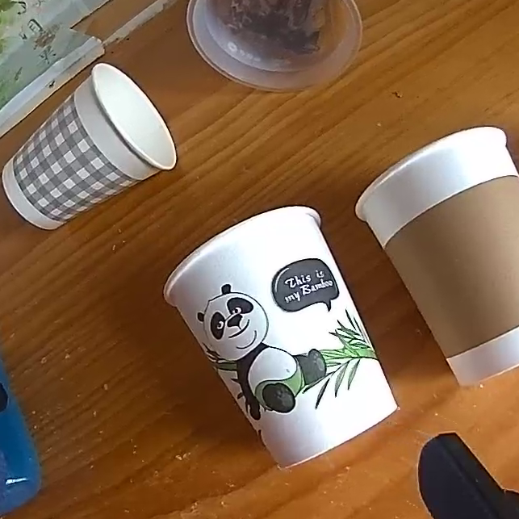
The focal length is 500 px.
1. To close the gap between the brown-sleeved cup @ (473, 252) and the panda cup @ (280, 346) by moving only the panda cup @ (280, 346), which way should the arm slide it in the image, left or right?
right
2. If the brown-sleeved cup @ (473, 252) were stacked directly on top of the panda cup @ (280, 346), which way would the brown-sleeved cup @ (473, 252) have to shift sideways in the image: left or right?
left
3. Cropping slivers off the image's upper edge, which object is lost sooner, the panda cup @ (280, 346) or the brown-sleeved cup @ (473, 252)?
the brown-sleeved cup
